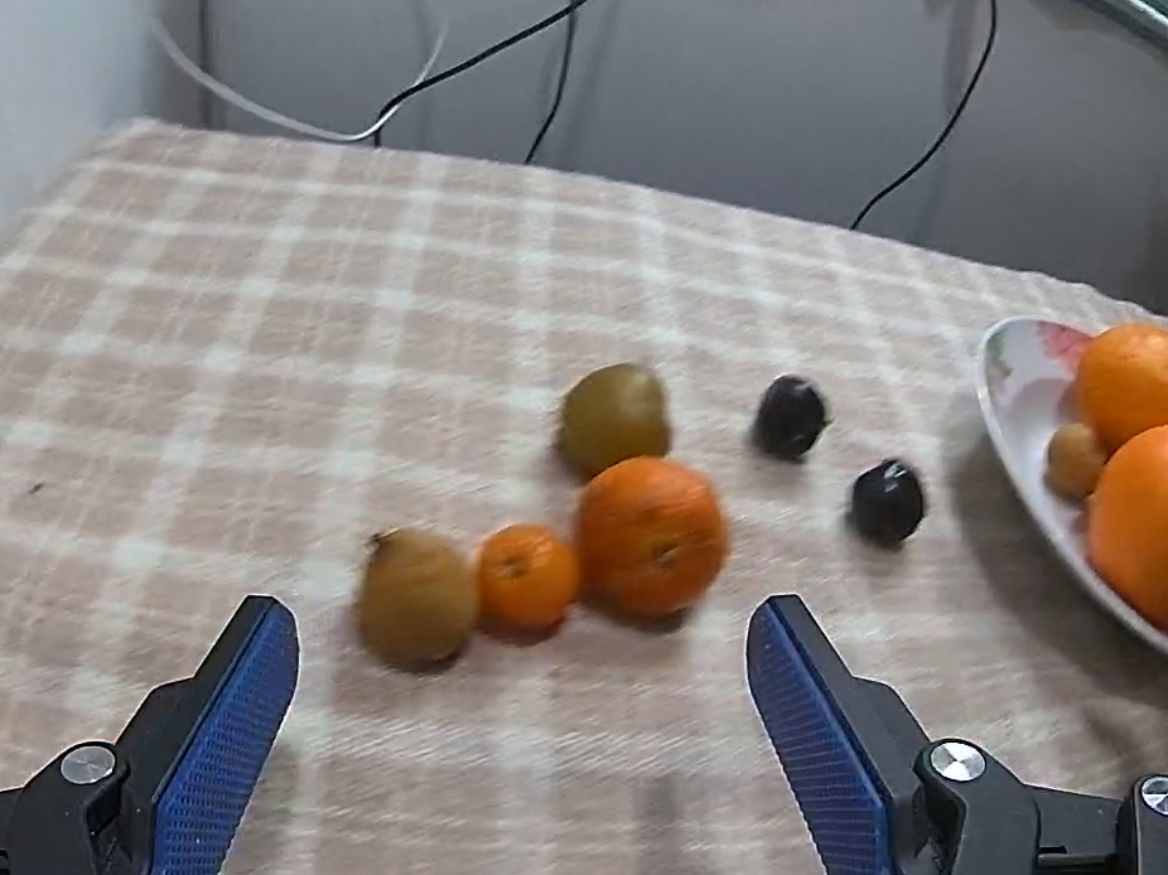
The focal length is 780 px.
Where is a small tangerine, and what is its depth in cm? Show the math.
Pixel: (525, 579)
Edges: (527, 523), (527, 638)
Apparent size = 638 - 523 = 115 px
Physical size ~ 2.7 cm
Depth = focal length * physical size / apparent size = 780 * 2.7 / 115 = 18.3 cm
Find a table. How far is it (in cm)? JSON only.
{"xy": [159, 349], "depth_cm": 22.9}
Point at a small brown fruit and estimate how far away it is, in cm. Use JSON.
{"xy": [1075, 459], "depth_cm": 23.4}
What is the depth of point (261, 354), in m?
0.23
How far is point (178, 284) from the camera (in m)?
0.25
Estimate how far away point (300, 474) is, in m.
0.20
